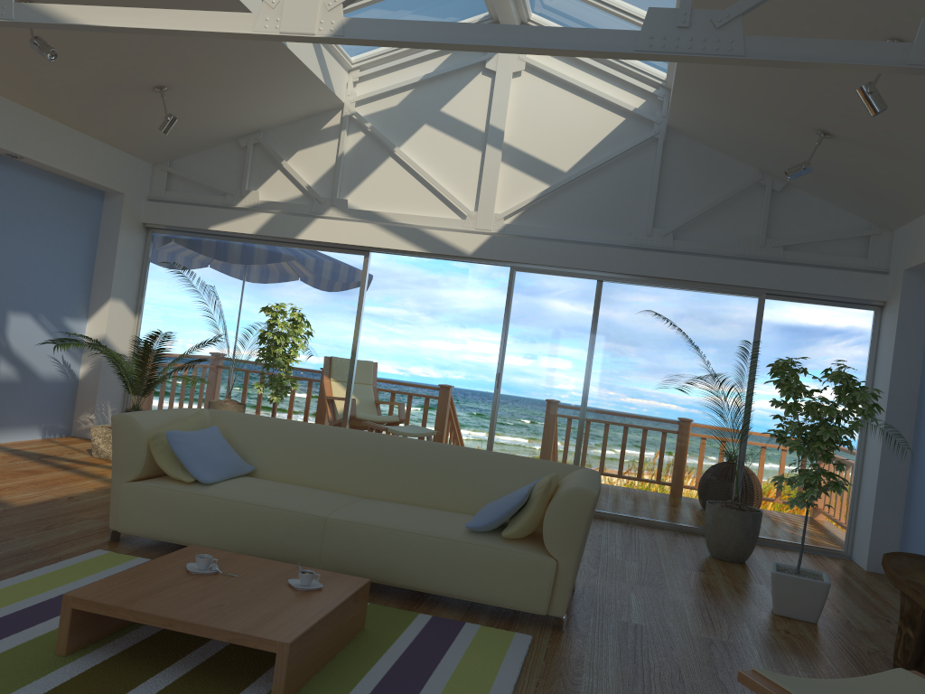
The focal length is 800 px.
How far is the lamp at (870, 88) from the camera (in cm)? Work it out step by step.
Endpoints: (890, 38), (872, 117)
Real size ≈ 38.5 cm
Apparent size = sqrt((890 - 872)^2 + (117 - 38)^2) = 81 px
Distance from the camera = focal length * real size / apparent size = 800 * 38.5 / 81 = 380.2 cm
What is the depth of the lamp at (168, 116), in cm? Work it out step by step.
Endpoints: (163, 86), (168, 134)
Real size ≈ 37.1 cm
Apparent size = sqrt((168 - 163)^2 + (134 - 86)^2) = 48 px
Distance from the camera = focal length * real size / apparent size = 800 * 37.1 / 48 = 618.3 cm
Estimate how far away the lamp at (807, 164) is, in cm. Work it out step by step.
Endpoints: (828, 132), (789, 181)
Real size ≈ 40.5 cm
Apparent size = sqrt((828 - 789)^2 + (181 - 132)^2) = 63 px
Distance from the camera = focal length * real size / apparent size = 800 * 40.5 / 63 = 514.3 cm
